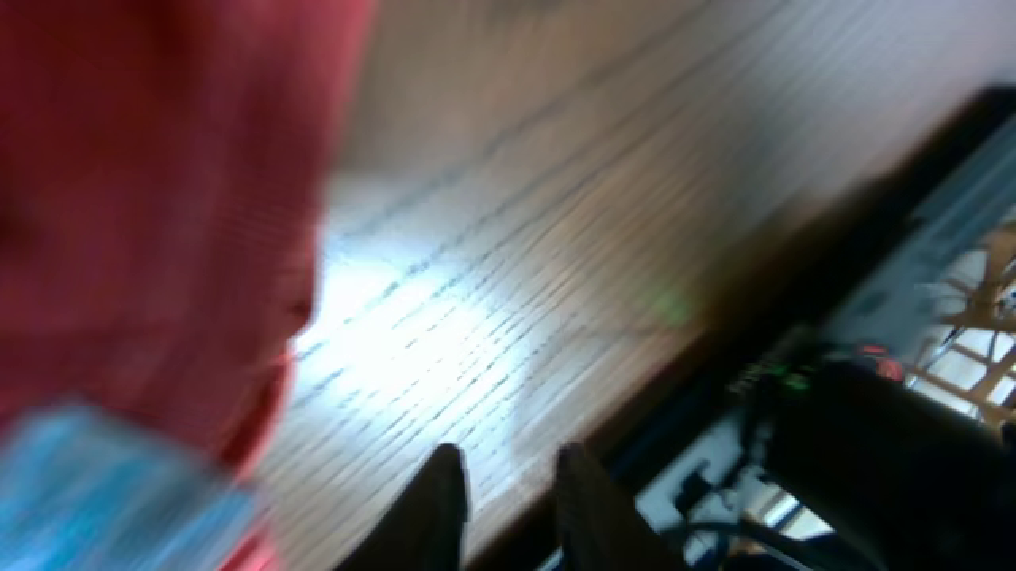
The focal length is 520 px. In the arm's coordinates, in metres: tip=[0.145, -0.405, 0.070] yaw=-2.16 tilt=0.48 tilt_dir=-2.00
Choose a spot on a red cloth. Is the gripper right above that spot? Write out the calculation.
Red cloth: at (175, 95)
Spot straight below the gripper: (393, 311)
Gap right in the picture ≈ -0.046 m
Gap up in the picture ≈ 0.063 m
Picture right, in the arm's axes = (cos(yaw), sin(yaw)) = (cos(-2.16), sin(-2.16)) = (-0.556, -0.831)
Picture up, in the arm's axes = (-sin(yaw), cos(yaw)) = (0.831, -0.556)
Move = gap right × picture right + gap up × picture up = -0.046 × (-0.556, -0.831) + 0.063 × (0.831, -0.556) = (0.078, 0.003) m
Target = tip + move = (0.145, -0.405) + (0.078, 0.003) = (0.223, -0.402) m
Distance to move = √(0.078² + 0.003²) = 0.078 m
Lined up (within 0.02 m)? 0.078 ≥ 0.02, so no
